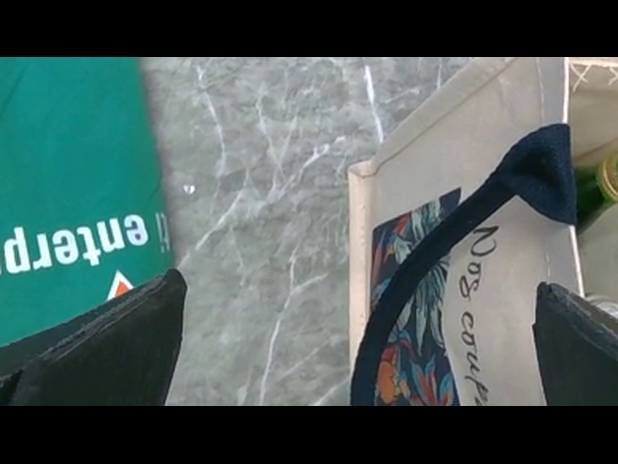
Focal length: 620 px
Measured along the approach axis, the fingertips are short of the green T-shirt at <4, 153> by 16cm.
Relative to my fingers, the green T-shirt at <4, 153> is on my left.
